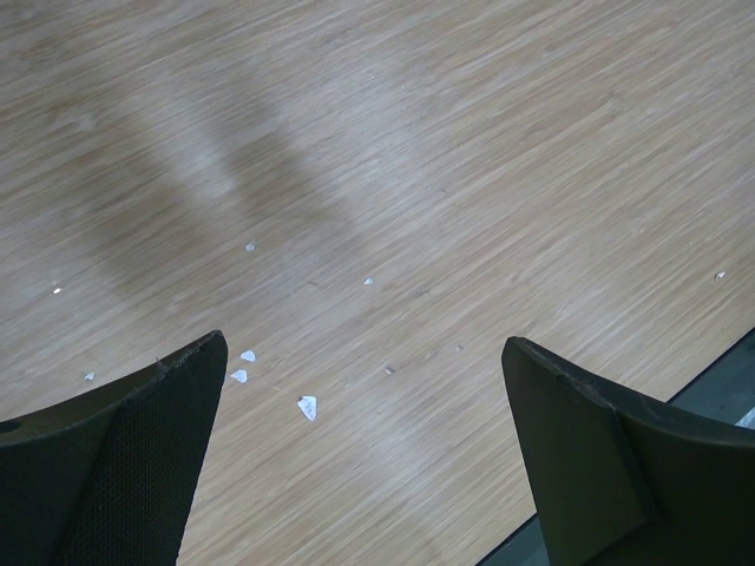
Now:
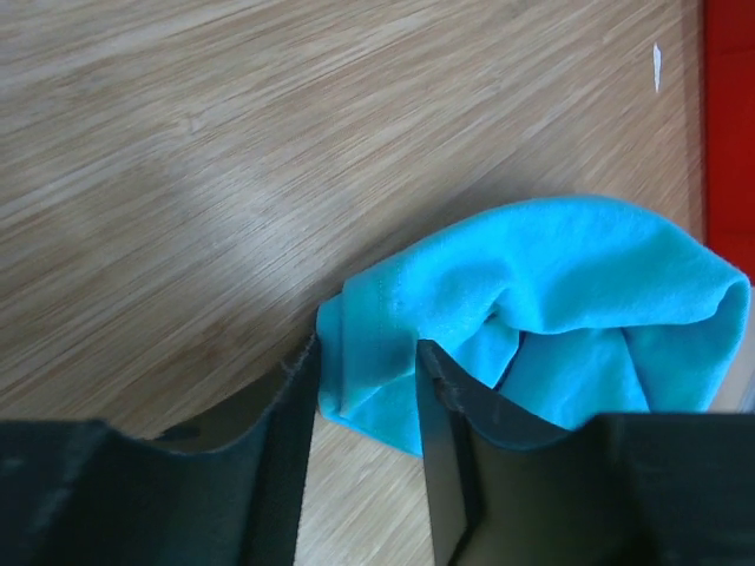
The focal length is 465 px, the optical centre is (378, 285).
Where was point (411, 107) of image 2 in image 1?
out of view
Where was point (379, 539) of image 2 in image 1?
out of view
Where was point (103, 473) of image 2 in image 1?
on the gripper
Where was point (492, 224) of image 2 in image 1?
out of view
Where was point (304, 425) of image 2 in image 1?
on the gripper
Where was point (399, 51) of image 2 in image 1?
out of view
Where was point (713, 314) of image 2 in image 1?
out of view
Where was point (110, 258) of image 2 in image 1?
out of view
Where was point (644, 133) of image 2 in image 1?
out of view
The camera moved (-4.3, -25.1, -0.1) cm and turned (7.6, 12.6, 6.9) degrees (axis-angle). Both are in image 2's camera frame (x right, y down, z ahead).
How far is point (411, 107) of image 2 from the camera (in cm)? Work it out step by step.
Match in image 1: out of view, so can't triangulate
Depth by eye ≈ 16.3 cm
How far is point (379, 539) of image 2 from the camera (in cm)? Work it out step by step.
Match in image 1: out of view, so can't triangulate
Depth by eye ≈ 19.0 cm
